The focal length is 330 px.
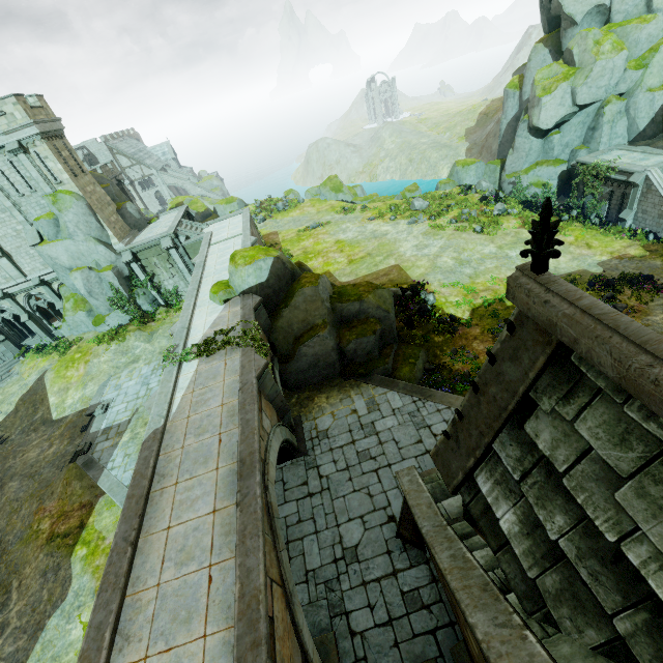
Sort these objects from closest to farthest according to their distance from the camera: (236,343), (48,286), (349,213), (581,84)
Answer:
(236,343), (581,84), (48,286), (349,213)

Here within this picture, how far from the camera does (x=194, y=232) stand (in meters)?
28.9

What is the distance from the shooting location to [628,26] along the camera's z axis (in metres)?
23.0

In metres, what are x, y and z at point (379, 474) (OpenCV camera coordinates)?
(1.96, 5.83, 13.46)

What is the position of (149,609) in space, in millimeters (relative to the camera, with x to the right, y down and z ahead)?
(-4135, 6326, 7539)

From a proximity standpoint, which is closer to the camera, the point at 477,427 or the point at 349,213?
the point at 477,427

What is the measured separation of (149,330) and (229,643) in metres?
26.2

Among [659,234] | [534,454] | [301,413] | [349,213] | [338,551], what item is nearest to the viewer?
[534,454]

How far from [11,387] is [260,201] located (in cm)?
3316

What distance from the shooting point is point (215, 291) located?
18.4m

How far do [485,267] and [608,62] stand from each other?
16784 millimetres

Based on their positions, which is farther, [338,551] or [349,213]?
[349,213]

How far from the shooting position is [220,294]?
59.6ft

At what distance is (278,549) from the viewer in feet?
28.3

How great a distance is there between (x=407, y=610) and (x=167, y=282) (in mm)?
29275

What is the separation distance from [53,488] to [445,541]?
73.7ft

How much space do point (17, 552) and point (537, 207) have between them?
41136mm

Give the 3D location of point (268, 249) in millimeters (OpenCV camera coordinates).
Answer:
(-3468, -4557, 18344)

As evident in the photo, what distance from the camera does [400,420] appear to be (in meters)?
15.2

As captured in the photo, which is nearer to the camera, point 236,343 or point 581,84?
point 236,343

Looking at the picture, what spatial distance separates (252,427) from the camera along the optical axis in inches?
416

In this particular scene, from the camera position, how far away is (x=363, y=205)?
122ft

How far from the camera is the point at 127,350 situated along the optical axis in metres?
26.3
